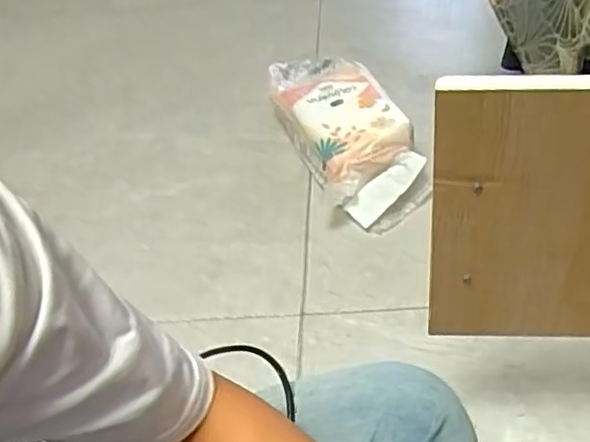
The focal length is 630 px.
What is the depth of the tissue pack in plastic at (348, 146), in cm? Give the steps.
Opposite edges: (278, 62), (389, 228)
Real span: about 29.3 cm
Apparent span = sqrt((389 - 278)^2 + (228 - 62)^2) = 200 px
Depth = focal length * real span / apparent span = 630 * 29.3 / 200 = 92.3 cm
